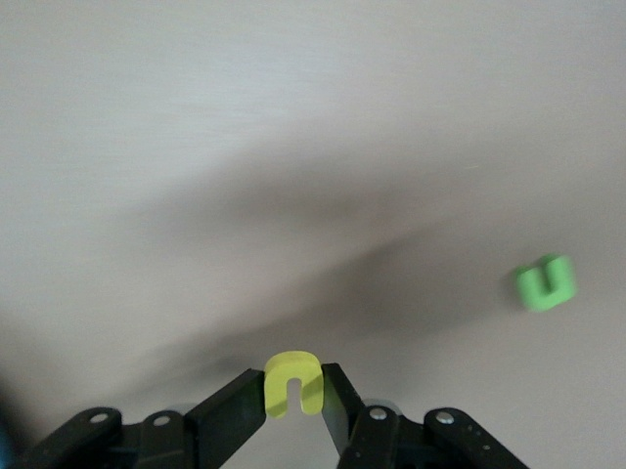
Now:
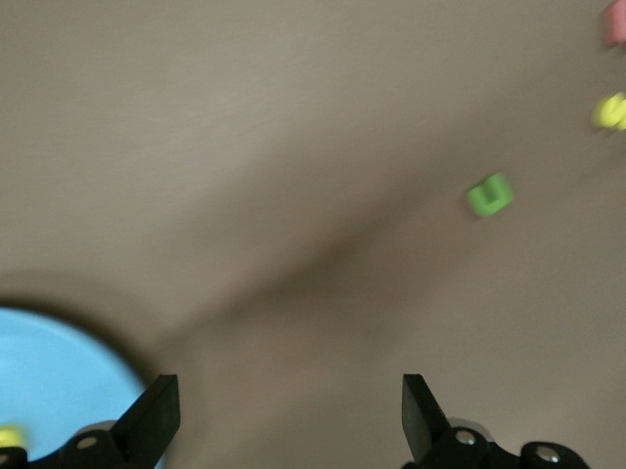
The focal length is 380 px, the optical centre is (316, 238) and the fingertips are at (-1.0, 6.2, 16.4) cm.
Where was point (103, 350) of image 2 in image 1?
out of view
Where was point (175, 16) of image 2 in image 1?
out of view
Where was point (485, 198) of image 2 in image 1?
[539, 286]
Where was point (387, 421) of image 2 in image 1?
out of view
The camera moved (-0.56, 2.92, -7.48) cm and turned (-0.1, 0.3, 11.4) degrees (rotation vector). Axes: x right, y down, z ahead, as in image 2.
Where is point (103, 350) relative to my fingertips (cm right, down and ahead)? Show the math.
Match in image 1: out of view, so can't triangulate
Depth ≈ 24.4 cm
Right of the camera = (x − centre x) × depth ÷ focal length = (103 − 316) × 24.4 ÷ 380 = -13.7 cm
Down from the camera = (y − centre y) × depth ÷ focal length = (350 − 238) × 24.4 ÷ 380 = 7.2 cm
From the fingertips = (right, down, depth) − fingertips = (-13.7, 7.2, 24.4) − (-1.0, 6.2, 16.4) = (-12.7, 1.0, 8.0) cm
Is that point where the fingertips would close? no
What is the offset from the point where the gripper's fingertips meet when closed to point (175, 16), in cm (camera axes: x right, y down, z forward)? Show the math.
Match in image 1: out of view, so can't triangulate
Depth ≈ 21.7 cm
Right of the camera ≈ -8.1 cm
Down from the camera ≈ -12.9 cm
From the fingertips = (right, down, depth) − fingertips = (-8.1, -12.9, 21.7) − (-1.0, 6.2, 16.4) = (-7.1, -19.1, 5.3) cm
Is that point where the fingertips would close? no
